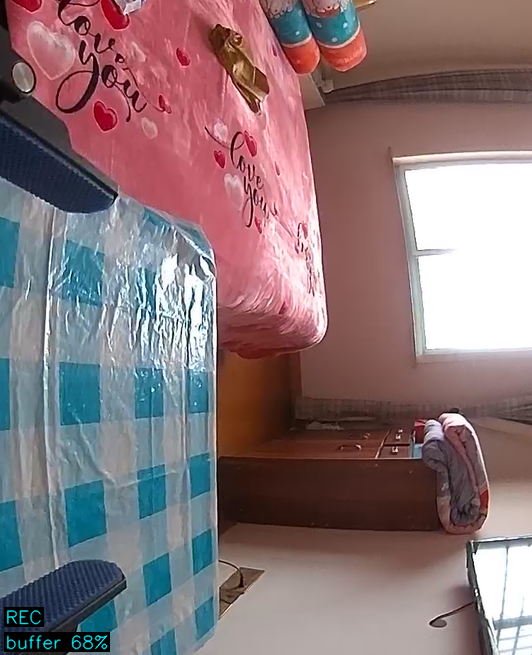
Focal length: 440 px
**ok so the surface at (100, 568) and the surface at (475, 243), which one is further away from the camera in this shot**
the surface at (475, 243)

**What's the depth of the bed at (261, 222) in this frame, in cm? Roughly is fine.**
about 117 centimetres

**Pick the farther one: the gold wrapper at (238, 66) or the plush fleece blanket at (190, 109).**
the gold wrapper

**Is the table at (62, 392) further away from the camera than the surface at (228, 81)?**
no

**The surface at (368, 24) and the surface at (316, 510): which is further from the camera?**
the surface at (368, 24)

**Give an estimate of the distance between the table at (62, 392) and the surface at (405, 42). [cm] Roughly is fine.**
about 326 centimetres

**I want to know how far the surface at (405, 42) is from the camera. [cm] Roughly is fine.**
about 251 centimetres

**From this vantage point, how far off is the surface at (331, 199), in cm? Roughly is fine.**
about 296 centimetres

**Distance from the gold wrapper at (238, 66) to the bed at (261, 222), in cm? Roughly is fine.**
about 49 centimetres

